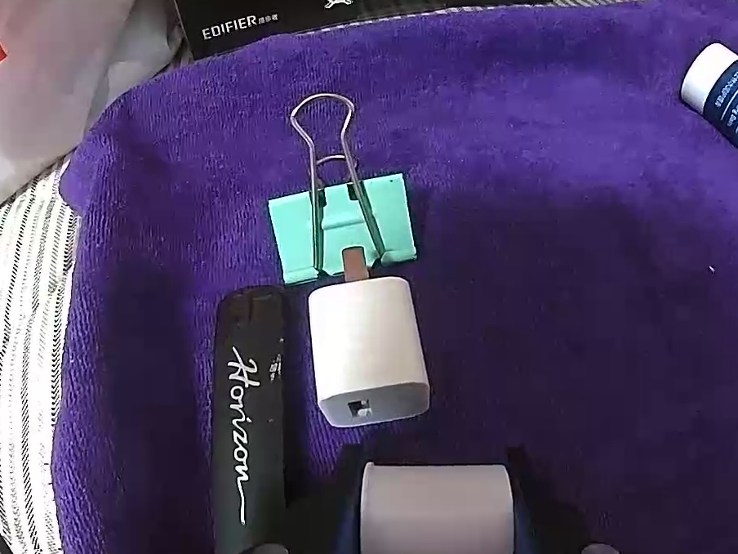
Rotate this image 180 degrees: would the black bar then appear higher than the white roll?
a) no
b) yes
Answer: a
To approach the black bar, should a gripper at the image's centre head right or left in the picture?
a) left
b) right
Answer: a
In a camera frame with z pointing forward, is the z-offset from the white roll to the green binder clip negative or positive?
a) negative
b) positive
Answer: b
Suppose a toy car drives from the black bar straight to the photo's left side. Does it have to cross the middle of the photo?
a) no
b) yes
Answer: a
